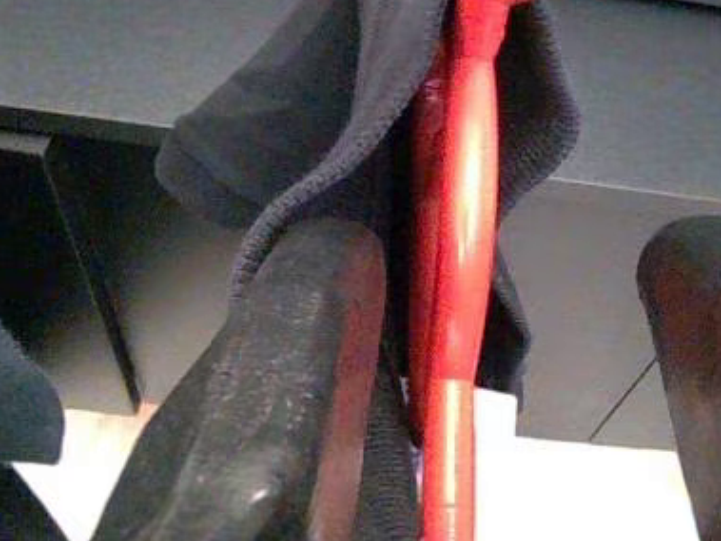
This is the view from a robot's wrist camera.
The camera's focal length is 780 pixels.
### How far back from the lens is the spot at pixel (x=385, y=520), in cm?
about 9.8 centimeters

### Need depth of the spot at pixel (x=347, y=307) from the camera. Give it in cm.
about 8.2 centimeters

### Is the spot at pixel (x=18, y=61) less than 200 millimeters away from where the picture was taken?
nope

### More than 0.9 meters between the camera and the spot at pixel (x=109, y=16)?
nope

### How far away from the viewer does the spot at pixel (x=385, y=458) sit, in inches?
about 4.2 inches

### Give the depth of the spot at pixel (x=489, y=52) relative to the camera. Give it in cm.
about 9.8 centimeters

